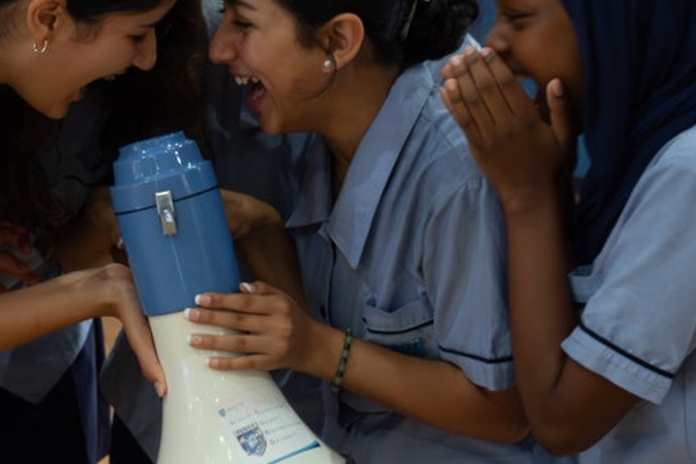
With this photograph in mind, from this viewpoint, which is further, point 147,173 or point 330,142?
point 330,142

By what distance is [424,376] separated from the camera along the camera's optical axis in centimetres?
186

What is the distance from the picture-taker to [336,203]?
6.63 feet

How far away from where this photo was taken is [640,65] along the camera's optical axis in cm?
157

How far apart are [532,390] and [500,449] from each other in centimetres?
27

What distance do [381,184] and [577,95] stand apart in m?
0.31

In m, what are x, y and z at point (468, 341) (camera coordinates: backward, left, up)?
(-1.83, -0.13, -0.12)

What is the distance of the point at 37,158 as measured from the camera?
2.18 metres

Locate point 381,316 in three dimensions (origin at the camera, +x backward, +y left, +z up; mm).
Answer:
(-1965, -40, -103)

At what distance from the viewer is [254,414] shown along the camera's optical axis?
5.69 ft

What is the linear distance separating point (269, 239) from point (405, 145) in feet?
0.75

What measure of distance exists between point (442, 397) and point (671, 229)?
17.2 inches

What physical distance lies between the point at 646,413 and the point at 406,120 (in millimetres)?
503

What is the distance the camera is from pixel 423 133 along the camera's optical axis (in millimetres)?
1940

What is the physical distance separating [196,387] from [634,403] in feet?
1.50

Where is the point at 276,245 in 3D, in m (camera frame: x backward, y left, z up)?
(-2.06, 0.09, -0.02)

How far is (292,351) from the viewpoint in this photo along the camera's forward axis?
1.79 m

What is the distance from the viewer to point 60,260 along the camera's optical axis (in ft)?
7.41

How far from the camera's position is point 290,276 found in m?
2.06

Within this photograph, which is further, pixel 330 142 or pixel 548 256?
pixel 330 142
